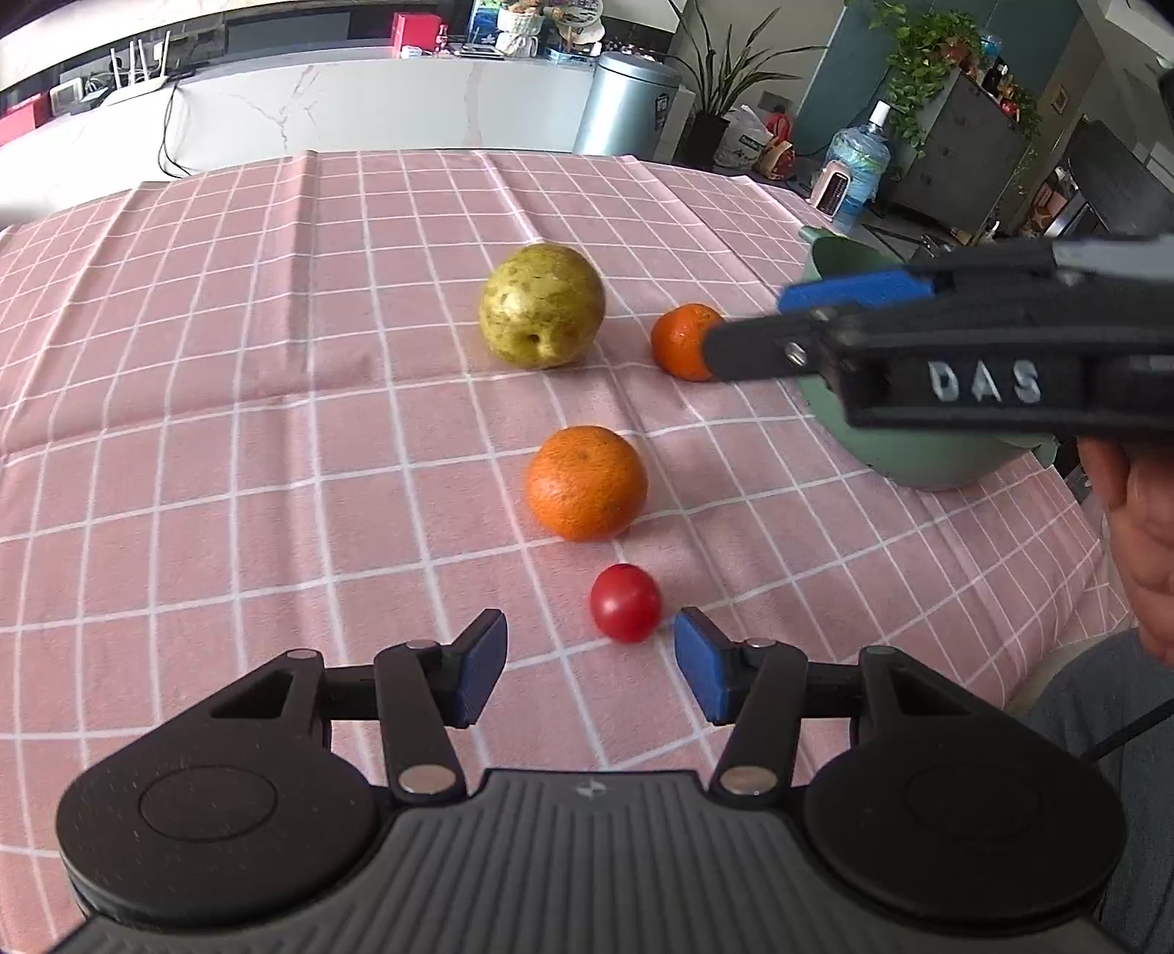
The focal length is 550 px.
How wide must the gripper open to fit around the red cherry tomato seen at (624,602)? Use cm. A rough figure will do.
3 cm

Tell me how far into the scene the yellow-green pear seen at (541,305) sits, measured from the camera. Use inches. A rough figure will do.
9 in

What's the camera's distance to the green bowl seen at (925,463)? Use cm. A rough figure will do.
27 cm

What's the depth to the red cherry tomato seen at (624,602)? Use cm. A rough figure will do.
19 cm

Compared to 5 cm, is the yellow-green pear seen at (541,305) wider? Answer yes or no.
yes

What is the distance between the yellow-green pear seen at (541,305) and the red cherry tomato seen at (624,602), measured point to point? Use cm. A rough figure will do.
14 cm

